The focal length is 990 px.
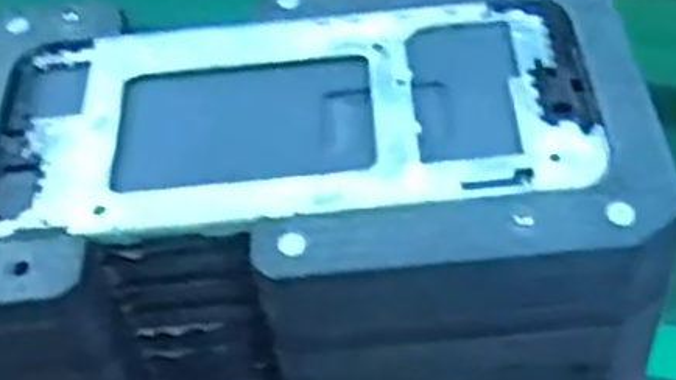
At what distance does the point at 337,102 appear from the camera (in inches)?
10.95

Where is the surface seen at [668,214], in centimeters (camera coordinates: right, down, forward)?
(7.8, 0.6, 23.3)

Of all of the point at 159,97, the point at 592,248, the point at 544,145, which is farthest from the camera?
the point at 159,97

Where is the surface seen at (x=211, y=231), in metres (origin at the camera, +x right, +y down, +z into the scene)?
(-0.031, 0.010, 0.244)

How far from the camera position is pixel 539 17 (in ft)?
0.941

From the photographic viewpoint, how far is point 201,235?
0.245m

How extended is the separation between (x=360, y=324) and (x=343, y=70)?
0.076 m

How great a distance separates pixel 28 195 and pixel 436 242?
0.353 ft

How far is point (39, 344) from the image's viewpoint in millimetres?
250

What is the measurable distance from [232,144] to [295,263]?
0.176ft

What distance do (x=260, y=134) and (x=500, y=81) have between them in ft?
0.223

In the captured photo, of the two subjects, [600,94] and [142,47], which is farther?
[142,47]

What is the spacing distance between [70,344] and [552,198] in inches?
4.88

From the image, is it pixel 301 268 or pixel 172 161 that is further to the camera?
pixel 172 161

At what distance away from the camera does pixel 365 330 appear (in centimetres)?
24.9

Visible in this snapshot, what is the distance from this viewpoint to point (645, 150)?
0.799 ft

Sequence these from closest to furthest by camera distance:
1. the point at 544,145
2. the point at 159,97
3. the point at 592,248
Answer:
the point at 592,248 < the point at 544,145 < the point at 159,97

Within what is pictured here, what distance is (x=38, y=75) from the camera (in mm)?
294

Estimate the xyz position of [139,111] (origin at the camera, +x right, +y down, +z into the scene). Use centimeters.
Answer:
(-5.5, -2.2, 27.9)

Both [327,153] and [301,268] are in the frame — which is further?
[327,153]

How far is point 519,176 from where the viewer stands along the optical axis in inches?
9.72

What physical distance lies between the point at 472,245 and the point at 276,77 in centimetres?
8.4

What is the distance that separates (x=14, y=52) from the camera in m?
0.296
